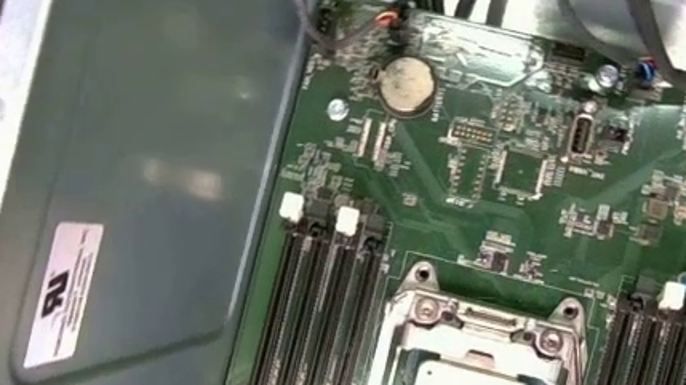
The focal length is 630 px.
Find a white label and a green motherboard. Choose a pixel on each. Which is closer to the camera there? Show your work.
White label: pixel (75, 242), depth ≈ 13.0 cm
Green motherboard: pixel (498, 162), depth ≈ 23.5 cm
Compare the depths: 13.0 < 23.5
Answer: white label
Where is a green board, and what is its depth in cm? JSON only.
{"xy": [523, 222], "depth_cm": 23.4}
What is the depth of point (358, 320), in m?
0.232
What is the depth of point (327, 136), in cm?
23.9
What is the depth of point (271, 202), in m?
0.240
